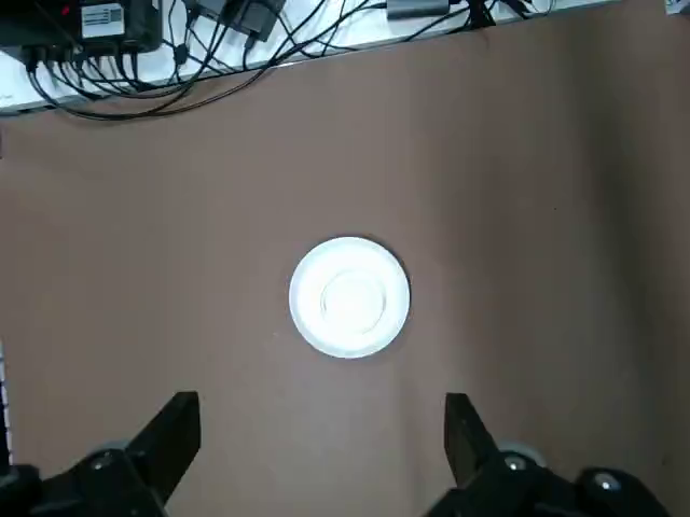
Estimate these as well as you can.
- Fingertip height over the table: 49.9 cm
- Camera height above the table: 65.5 cm
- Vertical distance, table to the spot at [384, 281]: 0.0 cm
